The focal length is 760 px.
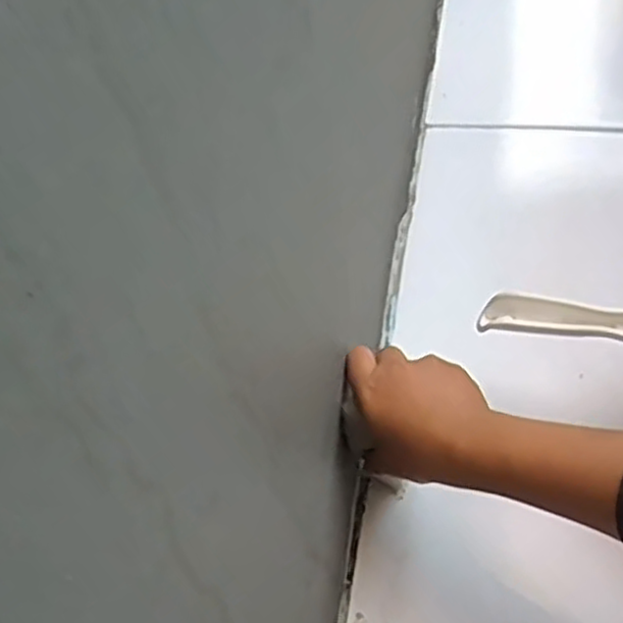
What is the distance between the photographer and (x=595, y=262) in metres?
0.847

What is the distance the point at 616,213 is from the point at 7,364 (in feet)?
2.509

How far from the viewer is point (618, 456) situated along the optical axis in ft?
1.183

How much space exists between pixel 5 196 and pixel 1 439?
50 millimetres

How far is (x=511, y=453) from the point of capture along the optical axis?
397 millimetres

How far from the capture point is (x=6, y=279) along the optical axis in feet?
0.554

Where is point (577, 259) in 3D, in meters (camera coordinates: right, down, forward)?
(0.302, -0.057, 0.853)

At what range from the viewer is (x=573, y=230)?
2.763ft

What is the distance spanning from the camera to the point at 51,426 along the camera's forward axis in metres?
0.183

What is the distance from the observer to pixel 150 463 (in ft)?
0.756

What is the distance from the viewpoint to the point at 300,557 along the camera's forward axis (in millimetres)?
411

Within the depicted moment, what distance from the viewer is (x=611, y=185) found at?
0.804 meters

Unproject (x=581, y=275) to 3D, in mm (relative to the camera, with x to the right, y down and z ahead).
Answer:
(310, -39, 857)

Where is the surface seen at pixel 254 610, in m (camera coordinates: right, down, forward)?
(-0.026, 0.135, 0.330)
